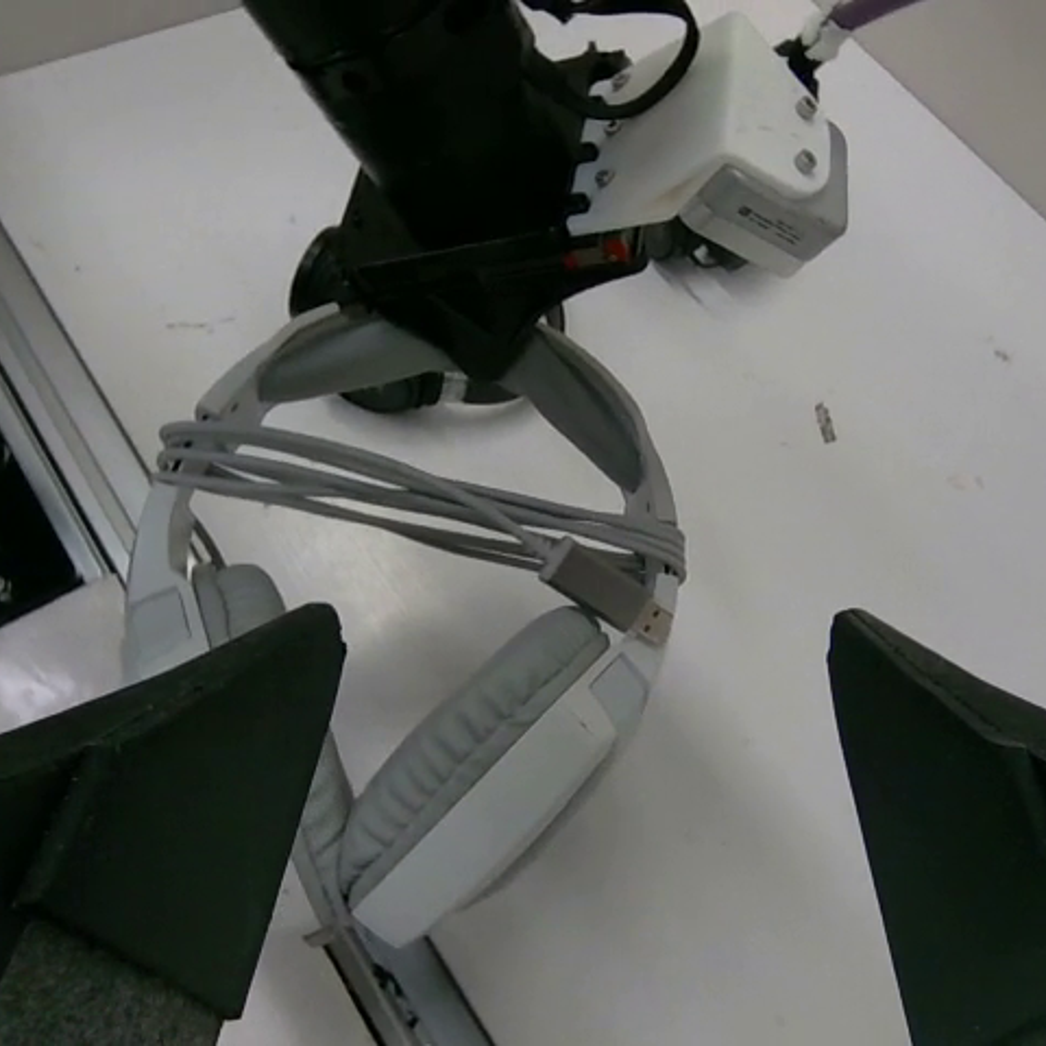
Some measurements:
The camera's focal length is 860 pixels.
The distance from the camera to the ear cup near 467,735 is 258 mm.
The ear cup near 467,735 is approximately 24 mm in width.
The length of the ear cup near 467,735 is about 104 mm.
